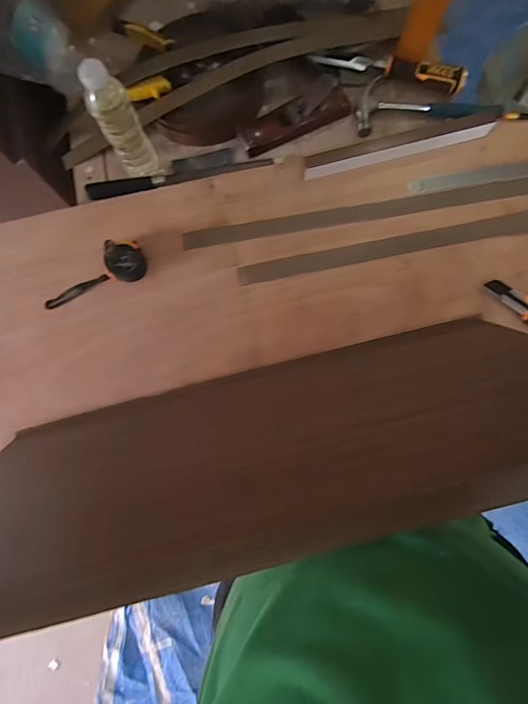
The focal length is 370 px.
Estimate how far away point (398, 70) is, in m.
0.621
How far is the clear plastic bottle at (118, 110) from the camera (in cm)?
53.8
